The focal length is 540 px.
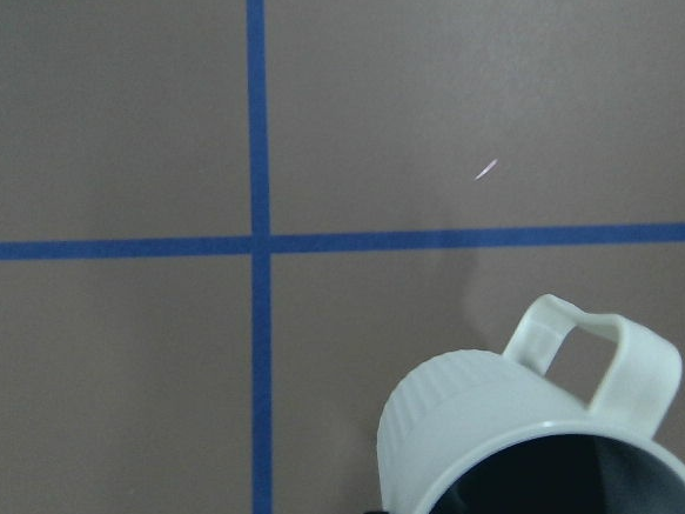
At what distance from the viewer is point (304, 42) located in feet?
0.977

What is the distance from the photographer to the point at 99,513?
0.900 ft

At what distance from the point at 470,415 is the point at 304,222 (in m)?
0.154

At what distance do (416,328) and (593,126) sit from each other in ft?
0.466

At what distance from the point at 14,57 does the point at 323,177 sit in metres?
0.189

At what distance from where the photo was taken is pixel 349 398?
274 millimetres

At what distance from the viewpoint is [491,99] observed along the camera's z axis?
0.288 m

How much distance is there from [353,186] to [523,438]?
0.565 feet

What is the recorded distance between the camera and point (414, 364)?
0.901 ft

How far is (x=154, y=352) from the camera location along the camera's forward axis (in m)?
0.282

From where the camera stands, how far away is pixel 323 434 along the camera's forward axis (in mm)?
273

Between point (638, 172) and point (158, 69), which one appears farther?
point (158, 69)

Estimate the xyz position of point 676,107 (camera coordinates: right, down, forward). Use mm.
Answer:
(177, -79, 283)

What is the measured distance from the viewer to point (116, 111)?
0.980ft

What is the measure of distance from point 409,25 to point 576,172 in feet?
0.393

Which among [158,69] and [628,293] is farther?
[158,69]

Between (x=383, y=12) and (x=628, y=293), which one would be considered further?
(x=383, y=12)

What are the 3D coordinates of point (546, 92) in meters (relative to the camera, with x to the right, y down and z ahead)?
(0.109, -0.088, 0.287)

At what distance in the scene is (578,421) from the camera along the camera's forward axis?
15.6cm

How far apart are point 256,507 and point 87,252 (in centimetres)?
15.8

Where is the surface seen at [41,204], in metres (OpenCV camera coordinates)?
(-0.162, -0.029, 0.294)
